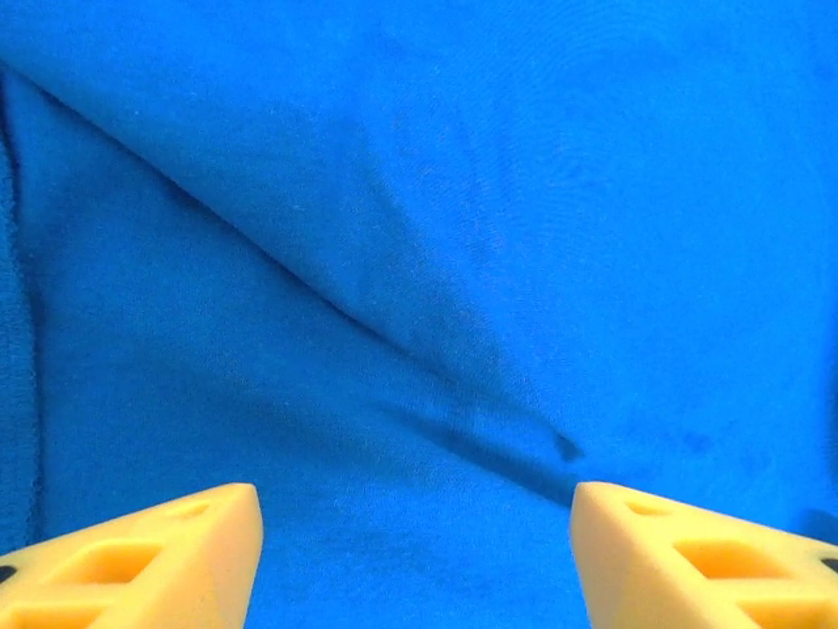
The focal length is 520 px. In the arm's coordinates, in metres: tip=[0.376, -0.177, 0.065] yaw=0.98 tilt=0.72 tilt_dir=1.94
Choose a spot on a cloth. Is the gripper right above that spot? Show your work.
Cloth: pixel (406, 267)
Spot straight below the gripper: (336, 470)
Error right in the picture ≈ 0.018 m
Error up in the picture ≈ 0.054 m
Picture right, in the arm's axes = (cos(yaw), sin(yaw)) = (cos(0.98), sin(0.98)) = (0.557, 0.830)
Picture up, in the arm's axes = (-sin(yaw), cos(yaw)) = (-0.830, 0.557)
Move = error right * picture right + error up * picture up = 0.018 * (0.557, 0.830) + 0.054 * (-0.830, 0.557) = (-0.035, 0.045) m
Goal = tip + move = (0.376, -0.177) + (-0.035, 0.045) = (0.341, -0.132) m
Distance to move = sqrt((-0.035)^2 + 0.045^2) = 0.057 m
Lined up (within 0.02 m)? 0.057 >= 0.02, so no
